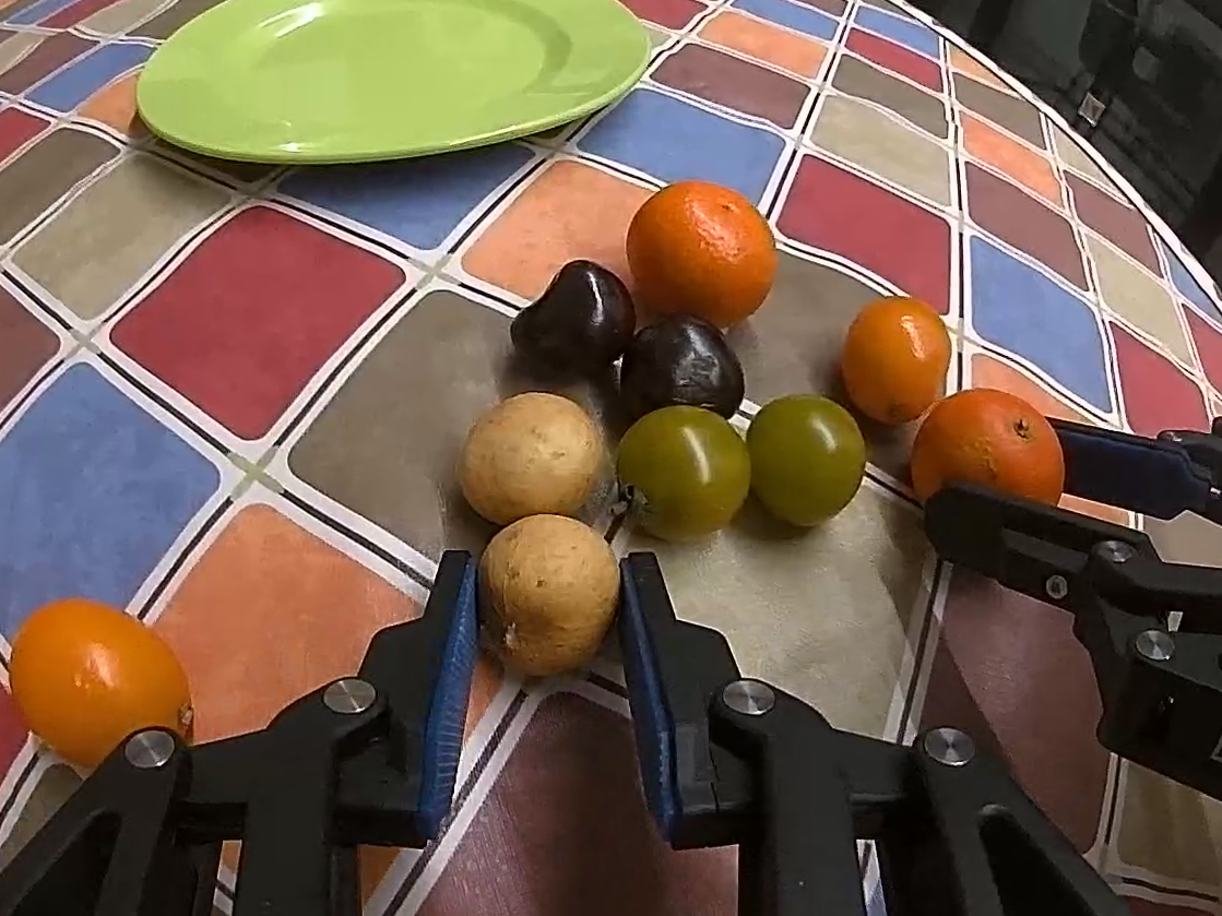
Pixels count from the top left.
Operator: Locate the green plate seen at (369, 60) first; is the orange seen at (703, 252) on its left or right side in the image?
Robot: right
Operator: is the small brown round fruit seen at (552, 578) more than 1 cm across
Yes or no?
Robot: yes
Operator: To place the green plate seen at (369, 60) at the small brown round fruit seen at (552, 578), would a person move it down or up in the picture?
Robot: down
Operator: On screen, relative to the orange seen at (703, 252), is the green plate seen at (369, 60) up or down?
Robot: up
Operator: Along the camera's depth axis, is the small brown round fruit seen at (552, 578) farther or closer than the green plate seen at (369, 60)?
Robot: closer
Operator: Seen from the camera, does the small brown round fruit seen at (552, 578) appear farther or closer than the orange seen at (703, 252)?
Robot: closer
